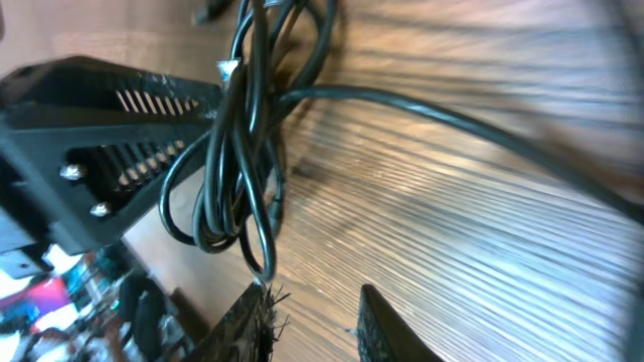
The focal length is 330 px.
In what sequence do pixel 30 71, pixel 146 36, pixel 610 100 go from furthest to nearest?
1. pixel 146 36
2. pixel 30 71
3. pixel 610 100

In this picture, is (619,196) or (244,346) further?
(619,196)

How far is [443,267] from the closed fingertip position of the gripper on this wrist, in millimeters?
67

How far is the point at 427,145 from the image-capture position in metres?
0.12

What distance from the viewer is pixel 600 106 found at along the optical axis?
85mm

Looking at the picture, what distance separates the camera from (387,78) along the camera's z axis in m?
0.13

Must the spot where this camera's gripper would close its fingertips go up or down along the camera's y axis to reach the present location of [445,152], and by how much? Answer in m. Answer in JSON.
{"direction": "up", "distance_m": 0.045}

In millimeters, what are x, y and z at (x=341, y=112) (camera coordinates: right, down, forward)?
(10, -31, 150)

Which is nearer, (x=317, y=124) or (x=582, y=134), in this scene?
(x=582, y=134)

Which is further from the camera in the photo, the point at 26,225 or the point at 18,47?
the point at 18,47

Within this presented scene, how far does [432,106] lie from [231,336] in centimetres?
9.8

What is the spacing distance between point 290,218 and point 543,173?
143 millimetres

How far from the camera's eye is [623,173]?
86 millimetres

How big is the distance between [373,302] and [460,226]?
63mm

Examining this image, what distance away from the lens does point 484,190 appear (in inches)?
4.49

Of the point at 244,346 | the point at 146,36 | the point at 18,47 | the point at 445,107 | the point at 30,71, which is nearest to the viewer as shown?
the point at 244,346

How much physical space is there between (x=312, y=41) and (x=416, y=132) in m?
0.07

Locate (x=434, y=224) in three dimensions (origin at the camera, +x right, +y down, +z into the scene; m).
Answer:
(0.047, 0.019, 0.133)

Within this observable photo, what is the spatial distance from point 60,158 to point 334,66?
11.6 cm

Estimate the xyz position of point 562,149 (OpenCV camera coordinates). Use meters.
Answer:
(0.071, -0.009, 0.094)

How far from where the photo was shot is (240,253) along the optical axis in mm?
287

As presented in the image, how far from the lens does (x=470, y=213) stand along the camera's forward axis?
121 millimetres

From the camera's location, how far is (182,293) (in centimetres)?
49.5

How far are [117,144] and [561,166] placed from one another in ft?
0.53

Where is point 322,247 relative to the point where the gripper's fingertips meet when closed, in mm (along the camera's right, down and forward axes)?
(2, 6, 100)

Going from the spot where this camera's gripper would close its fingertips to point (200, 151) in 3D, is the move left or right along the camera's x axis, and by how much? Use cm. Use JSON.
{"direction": "left", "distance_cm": 5.5}

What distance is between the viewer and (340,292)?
195mm
